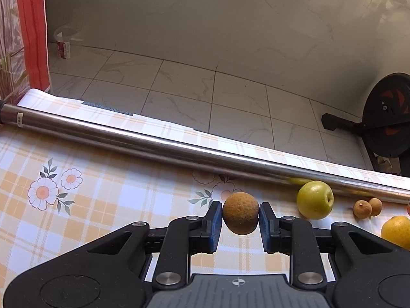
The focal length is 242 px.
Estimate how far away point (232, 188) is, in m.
0.284
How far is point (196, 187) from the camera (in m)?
0.268
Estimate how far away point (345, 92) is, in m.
1.388
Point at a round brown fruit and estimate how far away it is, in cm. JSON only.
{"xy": [240, 212], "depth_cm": 13.5}
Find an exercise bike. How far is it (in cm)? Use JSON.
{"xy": [401, 119], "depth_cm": 99.4}
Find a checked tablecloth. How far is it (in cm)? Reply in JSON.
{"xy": [98, 222], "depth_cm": 20.1}
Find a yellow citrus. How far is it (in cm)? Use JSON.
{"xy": [398, 232], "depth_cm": 27.2}
